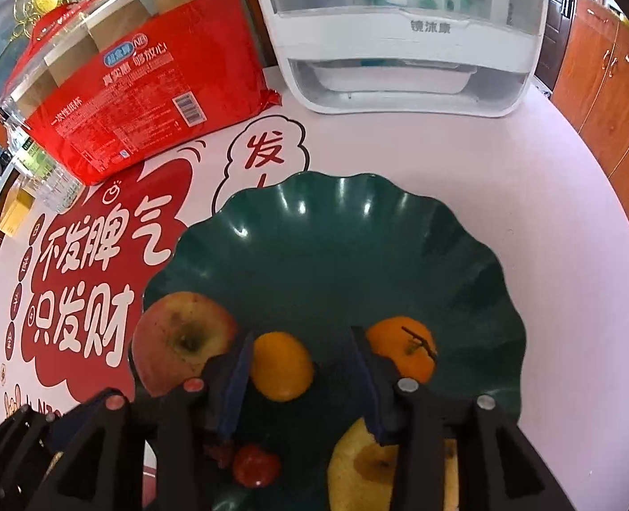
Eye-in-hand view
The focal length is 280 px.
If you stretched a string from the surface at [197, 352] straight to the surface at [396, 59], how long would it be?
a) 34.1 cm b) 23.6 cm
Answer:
b)
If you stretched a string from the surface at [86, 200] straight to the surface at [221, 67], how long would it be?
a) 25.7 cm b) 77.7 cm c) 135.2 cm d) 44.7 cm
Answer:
a)
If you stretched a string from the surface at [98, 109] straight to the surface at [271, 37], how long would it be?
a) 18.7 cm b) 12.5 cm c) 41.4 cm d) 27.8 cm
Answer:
a)
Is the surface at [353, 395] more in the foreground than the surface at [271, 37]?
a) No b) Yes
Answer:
b)
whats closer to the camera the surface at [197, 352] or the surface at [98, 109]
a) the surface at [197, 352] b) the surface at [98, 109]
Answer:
a)
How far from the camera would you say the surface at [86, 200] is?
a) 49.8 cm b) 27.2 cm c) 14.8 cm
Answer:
b)
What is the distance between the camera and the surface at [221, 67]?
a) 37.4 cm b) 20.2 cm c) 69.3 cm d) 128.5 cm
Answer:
b)
